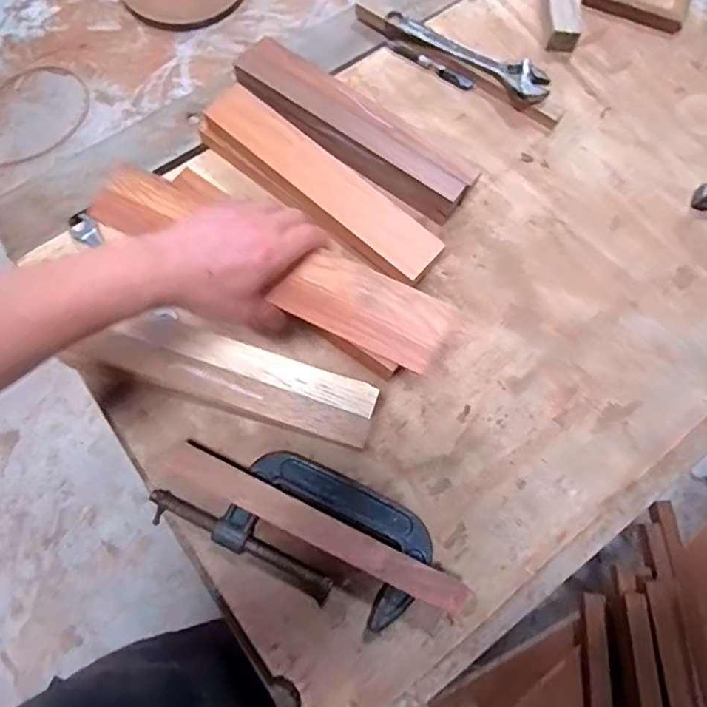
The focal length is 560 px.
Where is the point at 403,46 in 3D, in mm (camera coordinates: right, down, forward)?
(68, -421, 747)

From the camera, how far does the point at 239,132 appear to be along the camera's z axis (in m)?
0.63

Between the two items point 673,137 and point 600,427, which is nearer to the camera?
point 600,427

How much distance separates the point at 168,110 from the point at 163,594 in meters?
0.99

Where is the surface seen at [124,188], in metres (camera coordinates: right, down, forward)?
(-0.201, -0.145, 0.482)

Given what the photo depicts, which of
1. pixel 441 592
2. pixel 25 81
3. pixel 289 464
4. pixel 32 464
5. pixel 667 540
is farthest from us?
pixel 25 81

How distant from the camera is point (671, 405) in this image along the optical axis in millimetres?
637

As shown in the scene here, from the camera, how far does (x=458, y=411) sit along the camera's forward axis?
2.063 ft

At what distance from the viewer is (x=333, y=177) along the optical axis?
0.64m

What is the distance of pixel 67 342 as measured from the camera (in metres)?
0.36

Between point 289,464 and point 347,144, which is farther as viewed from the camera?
point 347,144

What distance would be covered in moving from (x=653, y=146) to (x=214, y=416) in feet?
2.13

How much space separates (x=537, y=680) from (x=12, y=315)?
1084 mm

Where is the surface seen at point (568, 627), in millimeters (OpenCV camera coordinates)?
(392, 499, 1064)

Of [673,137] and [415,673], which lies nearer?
[415,673]

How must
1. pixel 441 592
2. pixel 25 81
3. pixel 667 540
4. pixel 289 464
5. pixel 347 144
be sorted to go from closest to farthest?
1. pixel 441 592
2. pixel 289 464
3. pixel 347 144
4. pixel 667 540
5. pixel 25 81

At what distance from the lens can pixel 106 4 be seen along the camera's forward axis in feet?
5.38

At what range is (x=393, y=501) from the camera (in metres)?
0.60

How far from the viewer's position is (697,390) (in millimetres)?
640

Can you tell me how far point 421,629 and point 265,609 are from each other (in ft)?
0.50

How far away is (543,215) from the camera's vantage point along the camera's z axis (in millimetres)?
694

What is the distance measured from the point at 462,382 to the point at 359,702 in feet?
1.08

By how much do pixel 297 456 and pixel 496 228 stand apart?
364 mm
